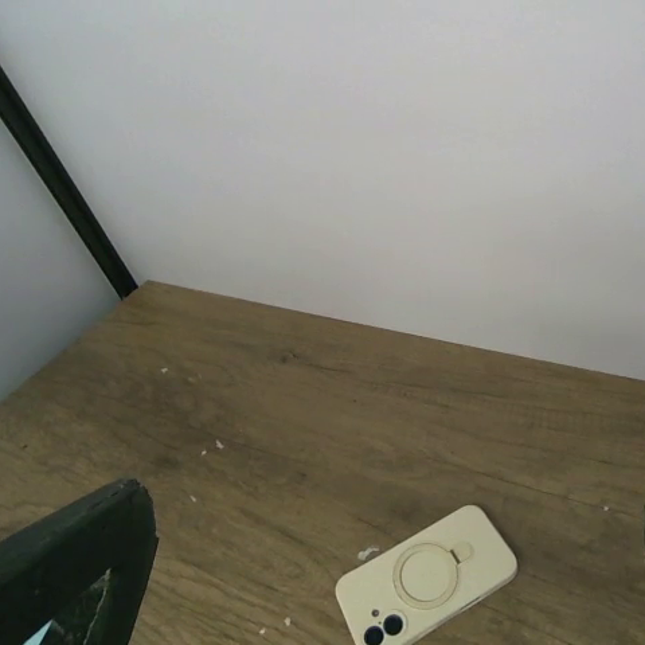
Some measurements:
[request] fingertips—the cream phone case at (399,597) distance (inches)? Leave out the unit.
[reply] 15.8
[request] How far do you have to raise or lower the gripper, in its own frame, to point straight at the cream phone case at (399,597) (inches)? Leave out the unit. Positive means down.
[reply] 12.9
